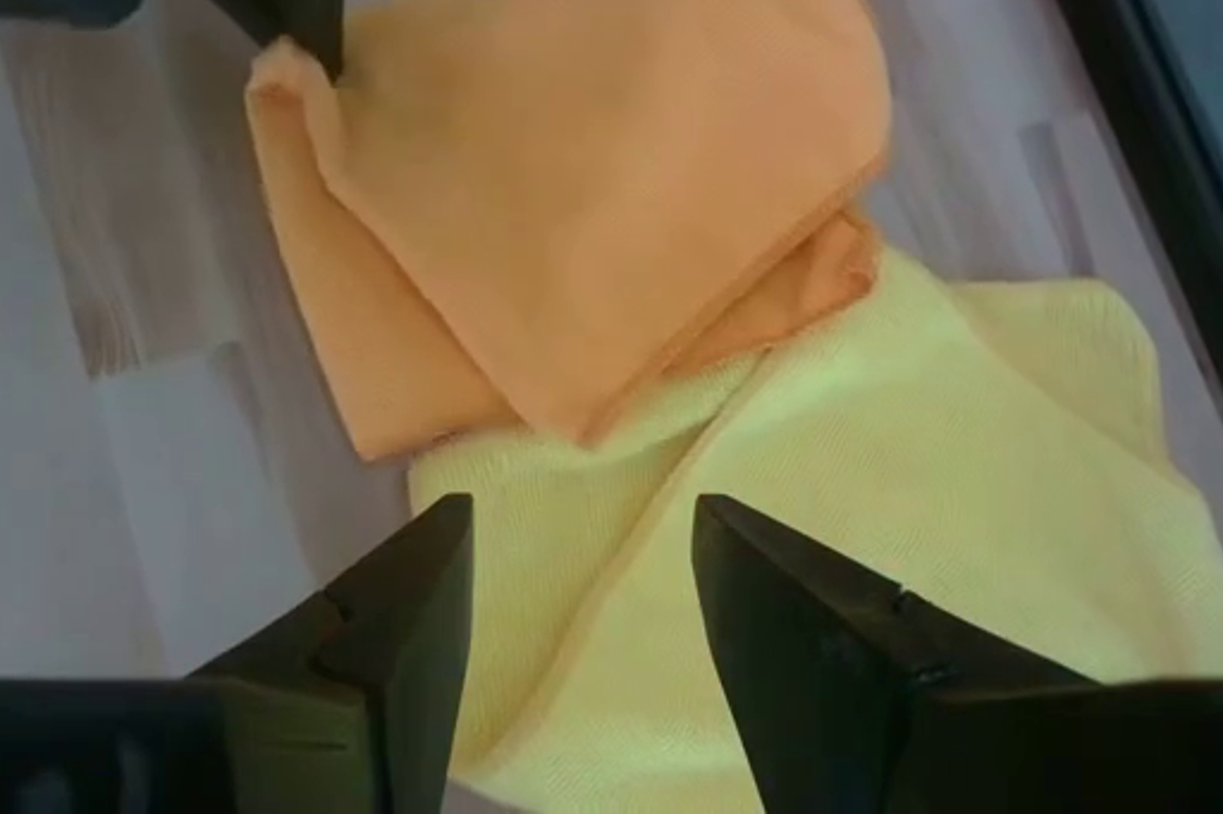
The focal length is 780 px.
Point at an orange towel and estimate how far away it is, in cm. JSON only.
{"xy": [564, 180], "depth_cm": 25.3}
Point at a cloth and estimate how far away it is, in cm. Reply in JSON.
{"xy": [942, 433], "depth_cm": 26.7}
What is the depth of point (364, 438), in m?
0.231
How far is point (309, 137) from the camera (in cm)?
24.2
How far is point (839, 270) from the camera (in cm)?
25.7
